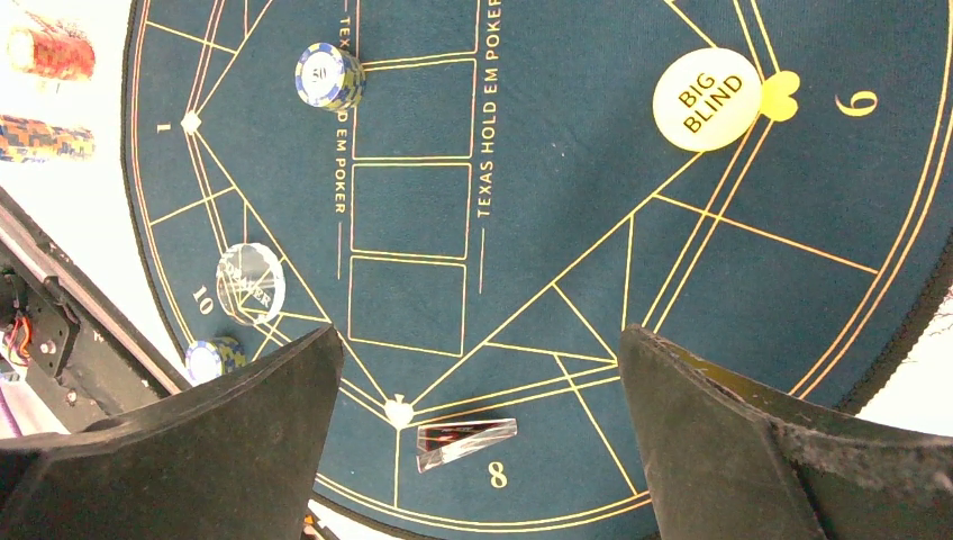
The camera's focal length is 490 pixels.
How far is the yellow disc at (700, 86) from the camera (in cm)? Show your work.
True size ≈ 5.0 cm
Opposite edges: (685, 55), (729, 143)
Size in the image = sqrt((729 - 685)^2 + (143 - 55)^2) = 98 px
Distance from the camera = focal length * true size / size in the image = 490 * 5.0 / 98 = 25.0 cm
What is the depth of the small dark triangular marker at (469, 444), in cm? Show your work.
True size ≈ 5.0 cm
Opposite edges: (418, 449), (500, 441)
Size in the image = sqrt((500 - 418)^2 + (449 - 441)^2) = 82 px
Distance from the camera = focal length * true size / size in the image = 490 * 5.0 / 82 = 29.9 cm
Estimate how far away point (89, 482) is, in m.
0.055
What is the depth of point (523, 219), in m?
0.291
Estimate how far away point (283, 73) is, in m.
0.351
